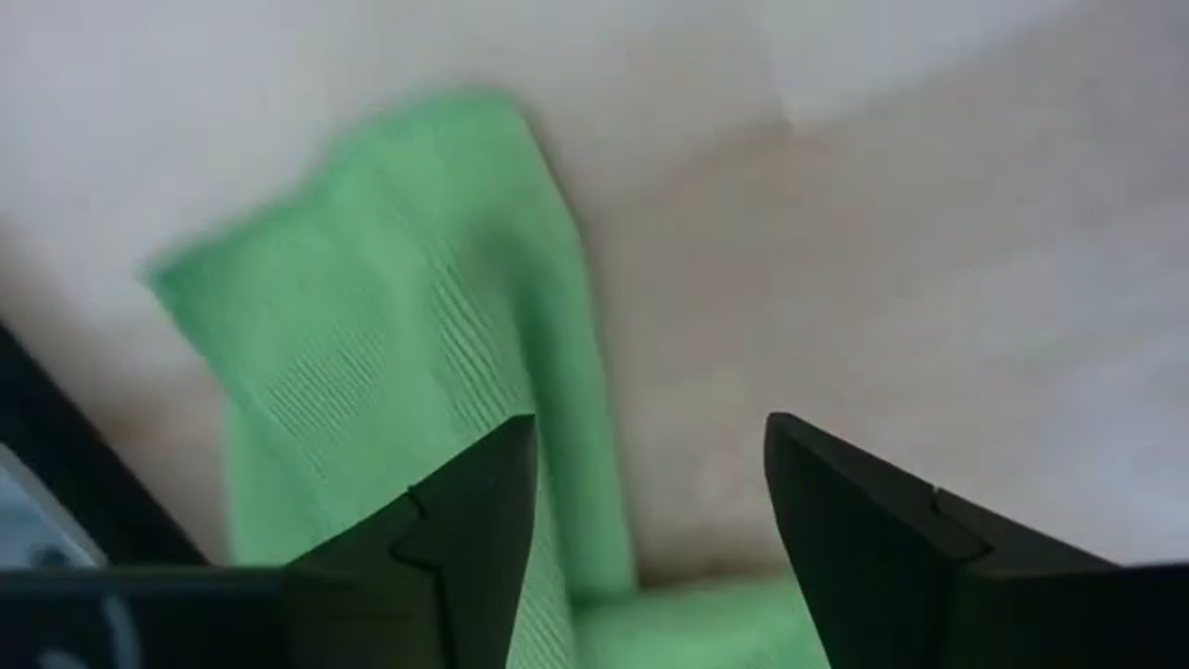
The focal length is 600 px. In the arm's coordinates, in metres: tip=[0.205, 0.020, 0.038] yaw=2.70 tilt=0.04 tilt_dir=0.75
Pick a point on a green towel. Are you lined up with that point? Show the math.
Green towel: at (381, 305)
Spot straight below the gripper: (641, 340)
Offset right in the picture ≈ -0.063 m
Offset up in the picture ≈ 0.013 m
Picture right, in the arm's axes = (cos(yaw), sin(yaw)) = (cos(2.70), sin(2.70)) = (-0.904, 0.427)
Picture up, in the arm's axes = (-sin(yaw), cos(yaw)) = (-0.427, -0.904)
Move = offset right × picture right + offset up × picture up = -0.063 × (-0.904, 0.427) + 0.013 × (-0.427, -0.904) = (0.051, -0.039) m
Target = tip + move = (0.205, 0.020) + (0.051, -0.039) = (0.256, -0.019) m
Length of the move = √(0.051² + (-0.039)²) = 0.064 m
Lined up (within 0.02 m)? 0.064 ≥ 0.02, so no
